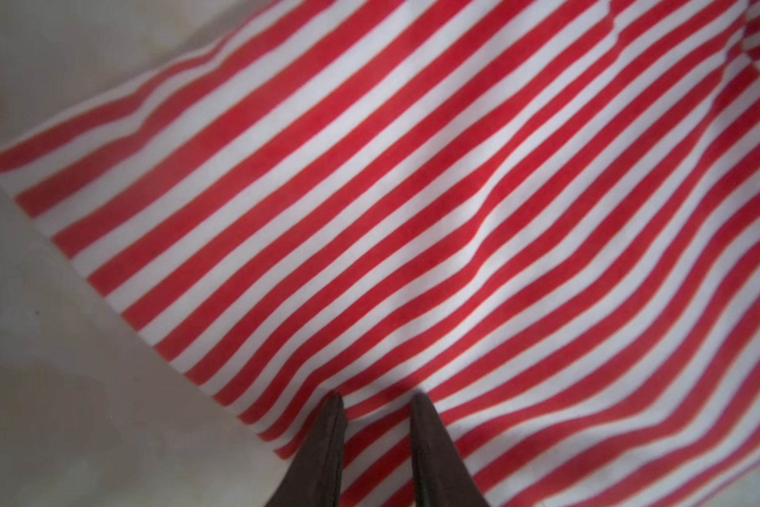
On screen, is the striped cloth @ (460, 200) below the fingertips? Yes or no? No
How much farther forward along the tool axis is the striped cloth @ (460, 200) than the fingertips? 0.8 inches
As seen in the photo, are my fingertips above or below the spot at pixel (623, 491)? Above
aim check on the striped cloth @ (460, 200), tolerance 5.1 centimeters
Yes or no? No
